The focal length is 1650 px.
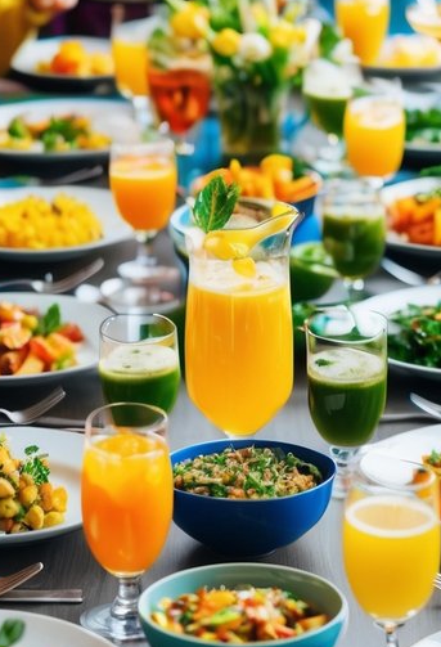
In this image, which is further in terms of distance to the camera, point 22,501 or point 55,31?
point 55,31

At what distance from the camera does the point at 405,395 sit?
80.8 inches

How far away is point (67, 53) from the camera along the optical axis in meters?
3.42

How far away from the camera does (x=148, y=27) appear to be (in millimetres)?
3138

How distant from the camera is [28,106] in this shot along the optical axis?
322 cm

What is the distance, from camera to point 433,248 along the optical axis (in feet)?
8.13

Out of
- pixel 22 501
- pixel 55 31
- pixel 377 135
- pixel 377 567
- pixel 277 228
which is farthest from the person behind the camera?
pixel 55 31

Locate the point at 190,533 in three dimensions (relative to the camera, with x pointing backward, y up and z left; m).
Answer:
(-1.68, -0.21, 0.03)

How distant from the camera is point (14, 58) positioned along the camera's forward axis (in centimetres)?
354

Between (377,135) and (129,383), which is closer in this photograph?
(129,383)

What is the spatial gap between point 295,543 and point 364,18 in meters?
1.71

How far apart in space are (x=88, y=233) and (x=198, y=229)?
60cm

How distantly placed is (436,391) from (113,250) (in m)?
0.73

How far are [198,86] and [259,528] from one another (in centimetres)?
134

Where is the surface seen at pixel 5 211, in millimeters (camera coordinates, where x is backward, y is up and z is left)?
(-2580, 175, 336)

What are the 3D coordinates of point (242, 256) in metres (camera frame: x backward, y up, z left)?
(-1.89, 0.08, -0.03)

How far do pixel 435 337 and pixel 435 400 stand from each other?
0.10 m

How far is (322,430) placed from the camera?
71.4 inches

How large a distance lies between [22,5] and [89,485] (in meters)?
2.18

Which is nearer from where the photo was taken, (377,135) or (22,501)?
(22,501)

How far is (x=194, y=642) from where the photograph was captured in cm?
140

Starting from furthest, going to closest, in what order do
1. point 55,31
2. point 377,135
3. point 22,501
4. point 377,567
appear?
point 55,31, point 377,135, point 22,501, point 377,567

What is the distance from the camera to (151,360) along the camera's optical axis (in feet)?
6.10
